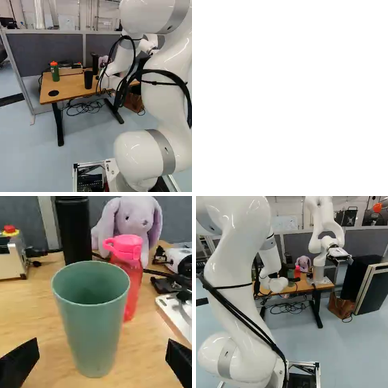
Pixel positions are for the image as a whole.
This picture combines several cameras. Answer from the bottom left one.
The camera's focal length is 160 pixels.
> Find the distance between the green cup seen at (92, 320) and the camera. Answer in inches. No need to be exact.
approximately 6 in
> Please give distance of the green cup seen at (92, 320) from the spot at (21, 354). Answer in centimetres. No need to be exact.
approximately 7 cm
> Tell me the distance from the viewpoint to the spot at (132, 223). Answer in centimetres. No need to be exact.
approximately 46 cm
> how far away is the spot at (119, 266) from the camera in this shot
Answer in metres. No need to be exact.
approximately 0.29 m
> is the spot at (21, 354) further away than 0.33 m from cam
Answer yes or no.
no
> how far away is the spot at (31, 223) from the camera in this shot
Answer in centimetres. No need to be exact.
approximately 61 cm
